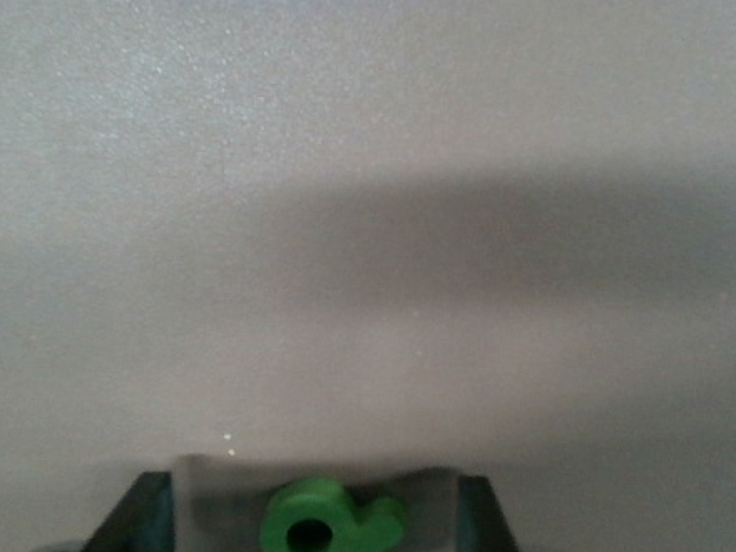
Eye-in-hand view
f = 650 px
Depth of the spot at x=450, y=54 from the viewer (centimetres)?
=> ~14.1 centimeters
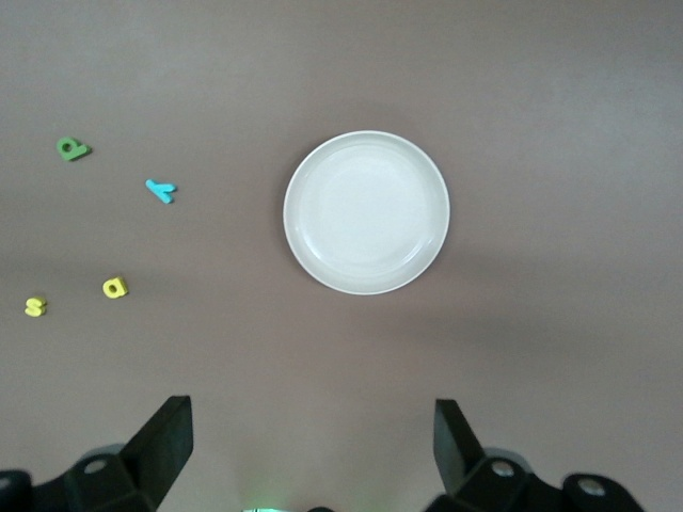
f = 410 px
Depth of the spot at x=53, y=181 from the viewer (centimetres)?
=> ~50.1 centimeters
